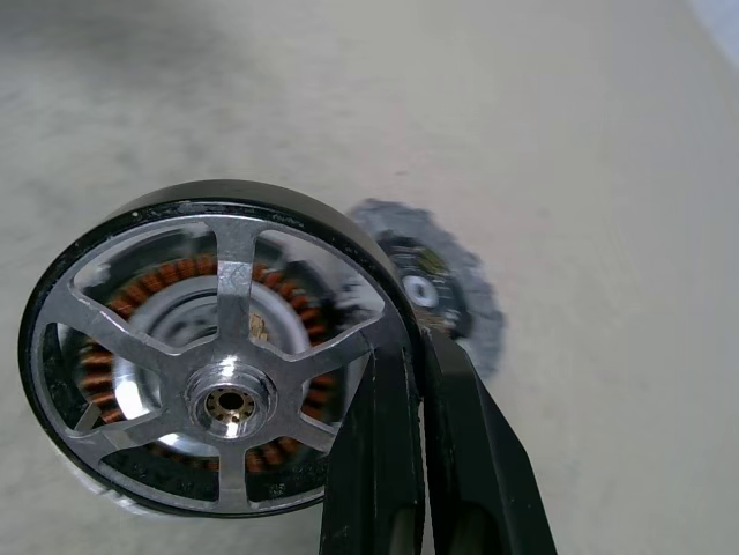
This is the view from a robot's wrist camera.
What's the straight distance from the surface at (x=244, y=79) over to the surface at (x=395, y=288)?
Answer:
~16.6 cm
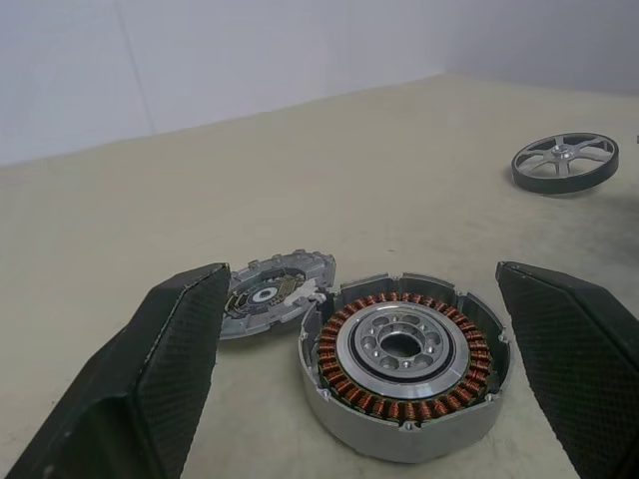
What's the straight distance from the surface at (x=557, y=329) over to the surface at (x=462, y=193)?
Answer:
~26.7 cm
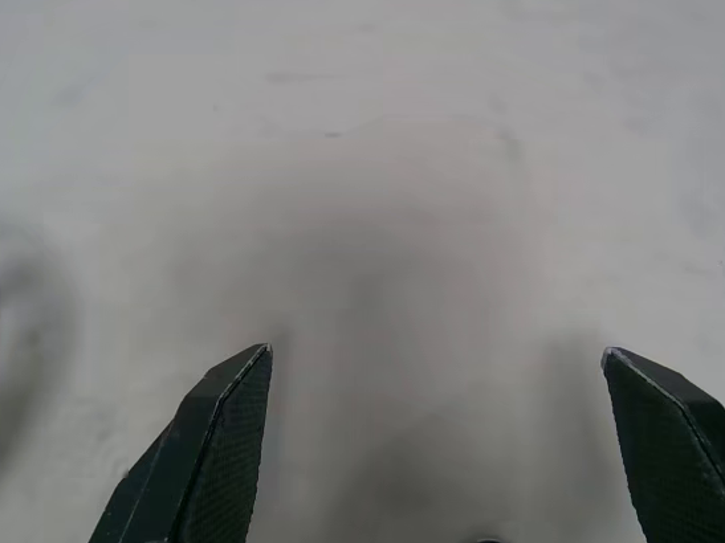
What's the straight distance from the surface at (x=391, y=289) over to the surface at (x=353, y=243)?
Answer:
~1.7 cm
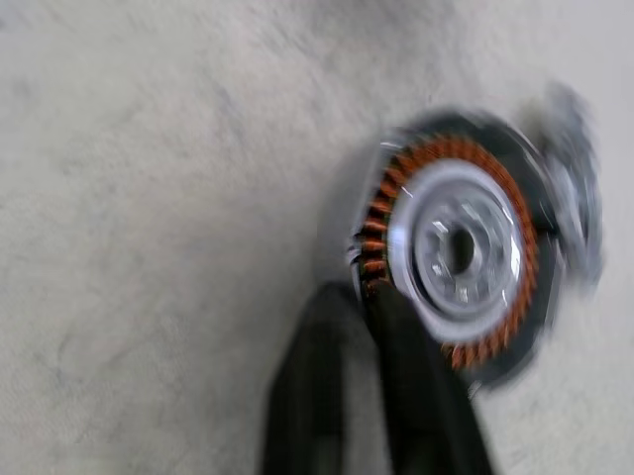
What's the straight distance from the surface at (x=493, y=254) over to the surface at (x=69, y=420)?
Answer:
~11.5 cm
